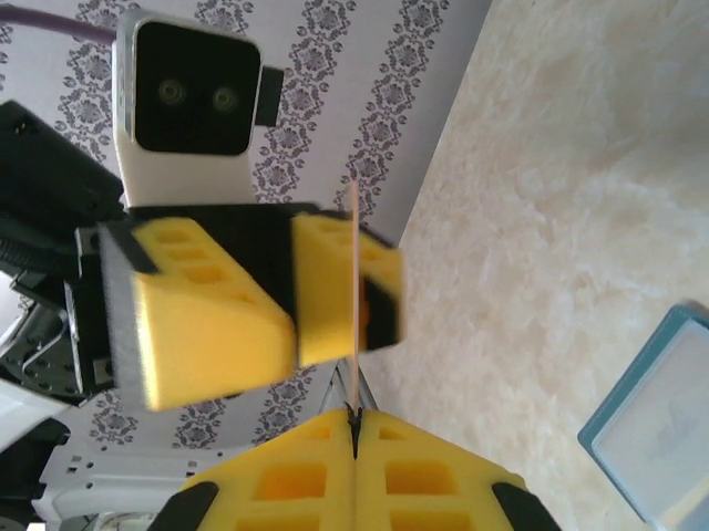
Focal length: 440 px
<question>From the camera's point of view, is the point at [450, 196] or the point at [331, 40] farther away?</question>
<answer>point at [331, 40]</answer>
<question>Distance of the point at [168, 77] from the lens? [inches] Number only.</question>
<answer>5.7</answer>
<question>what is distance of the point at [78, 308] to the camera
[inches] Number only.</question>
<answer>5.6</answer>
